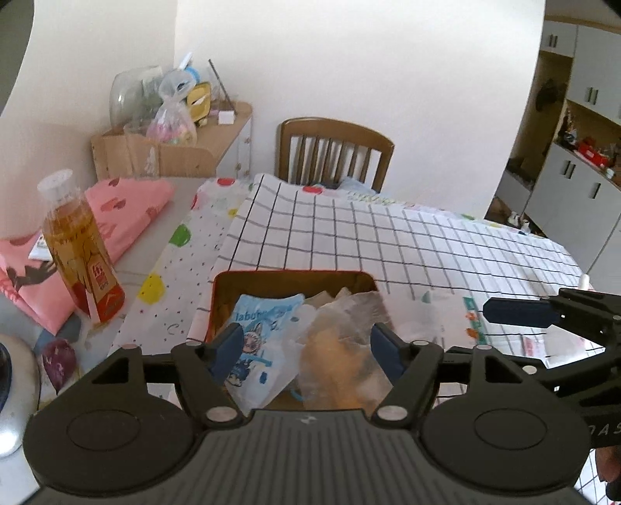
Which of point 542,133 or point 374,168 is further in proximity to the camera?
point 542,133

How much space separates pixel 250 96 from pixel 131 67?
1.697 feet

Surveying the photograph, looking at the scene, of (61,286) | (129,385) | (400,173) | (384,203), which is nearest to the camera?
(129,385)

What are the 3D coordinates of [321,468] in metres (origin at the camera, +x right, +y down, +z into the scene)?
(0.003, 0.038, 0.043)

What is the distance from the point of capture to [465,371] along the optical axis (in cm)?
8.1

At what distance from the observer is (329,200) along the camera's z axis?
0.576 metres

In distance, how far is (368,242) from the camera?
48.5 centimetres

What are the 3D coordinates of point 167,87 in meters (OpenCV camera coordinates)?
(-0.296, -0.361, 0.482)

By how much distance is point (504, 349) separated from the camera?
0.337 m

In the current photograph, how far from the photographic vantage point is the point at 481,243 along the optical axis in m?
0.547

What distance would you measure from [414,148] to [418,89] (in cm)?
27.1

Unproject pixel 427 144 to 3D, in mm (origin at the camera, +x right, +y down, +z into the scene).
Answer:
(537, -511, 1153)

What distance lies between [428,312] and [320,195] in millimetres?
334

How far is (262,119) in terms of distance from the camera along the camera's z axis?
1.087 m

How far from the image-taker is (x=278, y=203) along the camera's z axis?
1.738 feet

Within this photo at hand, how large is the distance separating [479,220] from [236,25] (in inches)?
42.19

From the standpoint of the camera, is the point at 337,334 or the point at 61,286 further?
the point at 61,286

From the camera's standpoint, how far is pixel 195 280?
37.2 cm

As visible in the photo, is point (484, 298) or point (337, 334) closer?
point (337, 334)

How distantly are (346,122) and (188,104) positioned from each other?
64.1 cm

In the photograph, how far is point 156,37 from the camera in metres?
0.679

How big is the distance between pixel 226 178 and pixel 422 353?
592 mm

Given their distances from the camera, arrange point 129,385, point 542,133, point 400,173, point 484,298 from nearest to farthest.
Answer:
point 129,385 → point 484,298 → point 400,173 → point 542,133
